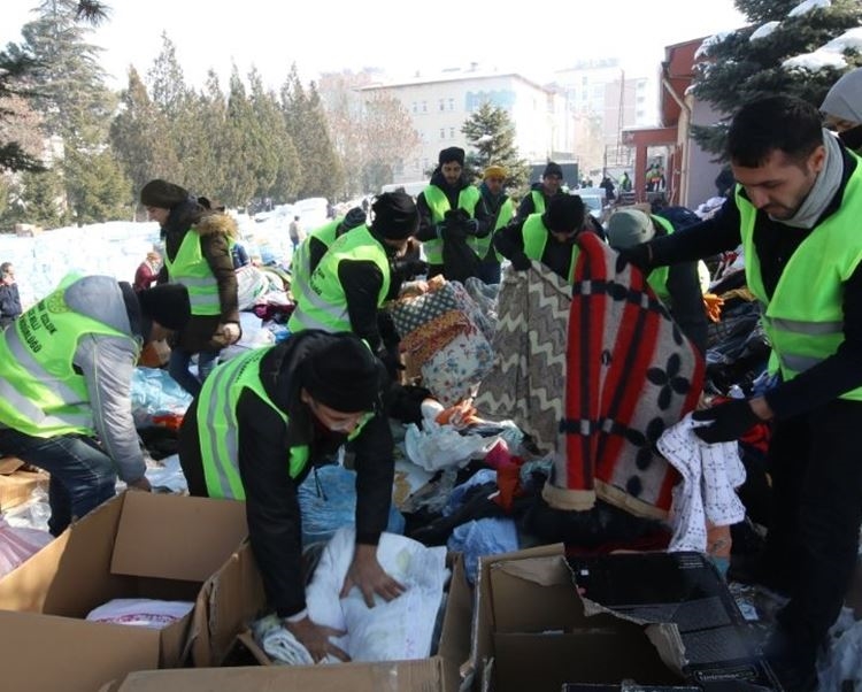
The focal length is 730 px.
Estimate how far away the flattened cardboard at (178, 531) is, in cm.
205.7
